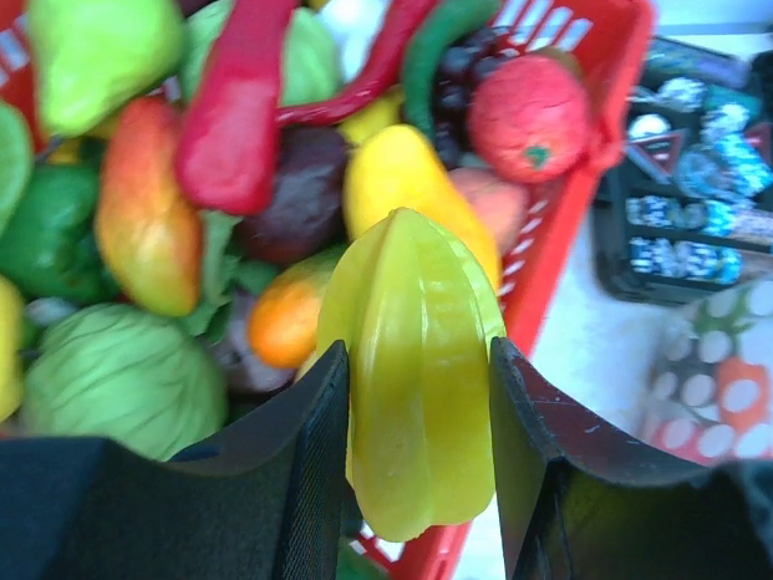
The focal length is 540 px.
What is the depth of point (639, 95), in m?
0.608
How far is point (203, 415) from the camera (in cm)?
26.4
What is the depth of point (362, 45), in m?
0.362
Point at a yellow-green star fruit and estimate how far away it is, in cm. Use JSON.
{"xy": [416, 306], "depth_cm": 13.9}
